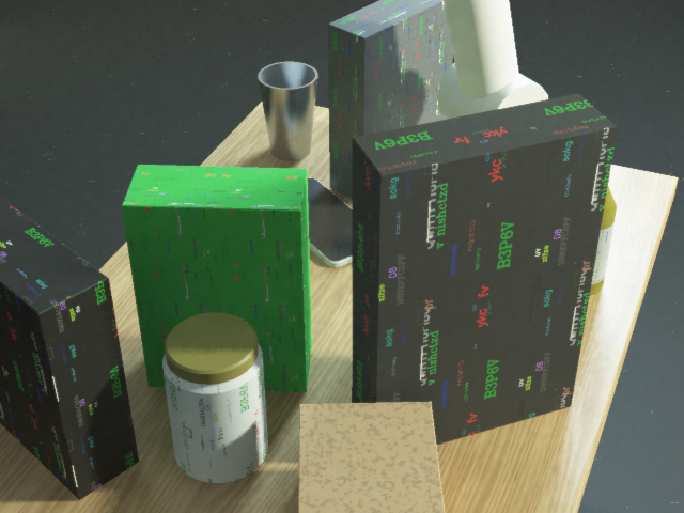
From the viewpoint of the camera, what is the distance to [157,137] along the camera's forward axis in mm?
2659

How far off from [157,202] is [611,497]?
1.104m

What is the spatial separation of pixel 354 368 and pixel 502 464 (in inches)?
6.05

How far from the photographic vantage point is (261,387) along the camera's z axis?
0.910 m

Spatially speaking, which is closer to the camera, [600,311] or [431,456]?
[431,456]

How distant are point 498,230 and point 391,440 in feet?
0.609

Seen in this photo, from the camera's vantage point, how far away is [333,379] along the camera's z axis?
104.5 centimetres

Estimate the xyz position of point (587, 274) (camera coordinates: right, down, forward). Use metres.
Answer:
(0.204, 0.015, 0.920)

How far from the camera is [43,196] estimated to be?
2.456 meters

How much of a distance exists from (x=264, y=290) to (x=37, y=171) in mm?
1715

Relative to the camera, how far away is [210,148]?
8.591 ft

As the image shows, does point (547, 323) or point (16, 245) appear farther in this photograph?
point (547, 323)

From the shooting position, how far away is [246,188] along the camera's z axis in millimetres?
935

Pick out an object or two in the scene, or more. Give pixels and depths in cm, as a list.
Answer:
- box (223, 259): 94.2 cm
- cup (289, 108): 130.7 cm

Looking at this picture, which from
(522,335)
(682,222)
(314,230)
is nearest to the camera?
(522,335)

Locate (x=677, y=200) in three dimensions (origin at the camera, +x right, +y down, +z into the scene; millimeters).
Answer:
(737, -123, 2431)

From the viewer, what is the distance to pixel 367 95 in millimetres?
1198

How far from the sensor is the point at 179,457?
94.2 cm
